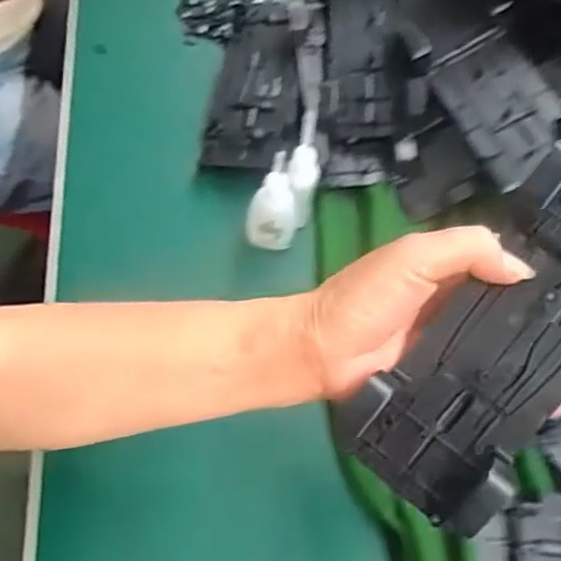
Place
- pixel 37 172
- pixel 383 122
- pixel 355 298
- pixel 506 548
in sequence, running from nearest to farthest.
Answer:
1. pixel 355 298
2. pixel 506 548
3. pixel 383 122
4. pixel 37 172

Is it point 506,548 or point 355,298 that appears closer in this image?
point 355,298

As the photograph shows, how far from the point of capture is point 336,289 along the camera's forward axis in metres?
0.282

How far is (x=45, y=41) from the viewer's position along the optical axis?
82.7cm

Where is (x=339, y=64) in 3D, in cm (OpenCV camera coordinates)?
(4.8, -17.2, 53.8)

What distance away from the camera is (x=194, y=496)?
1.292 ft

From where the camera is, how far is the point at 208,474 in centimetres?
39.5

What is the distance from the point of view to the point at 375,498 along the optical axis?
35.9 centimetres

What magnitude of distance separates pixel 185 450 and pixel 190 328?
12.6 centimetres

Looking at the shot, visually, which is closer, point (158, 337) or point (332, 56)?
point (158, 337)

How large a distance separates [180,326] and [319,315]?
0.226 ft

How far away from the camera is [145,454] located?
39.4 cm

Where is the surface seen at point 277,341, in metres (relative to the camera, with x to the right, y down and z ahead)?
(-0.001, 0.029, 0.291)

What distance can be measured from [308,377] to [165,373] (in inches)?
2.66

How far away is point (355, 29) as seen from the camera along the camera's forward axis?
543 mm

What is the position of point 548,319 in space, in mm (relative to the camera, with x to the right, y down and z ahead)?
(121, 18, 282)

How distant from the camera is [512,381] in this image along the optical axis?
0.933ft

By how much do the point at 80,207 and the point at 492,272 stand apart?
1.562 feet

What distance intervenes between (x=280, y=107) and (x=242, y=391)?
0.981 feet

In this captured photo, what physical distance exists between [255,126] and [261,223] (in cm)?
8.8

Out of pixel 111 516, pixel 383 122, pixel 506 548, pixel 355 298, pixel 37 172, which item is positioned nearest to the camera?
pixel 355 298

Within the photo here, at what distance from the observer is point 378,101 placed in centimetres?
51.7

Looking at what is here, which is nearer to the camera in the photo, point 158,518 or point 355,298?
point 355,298
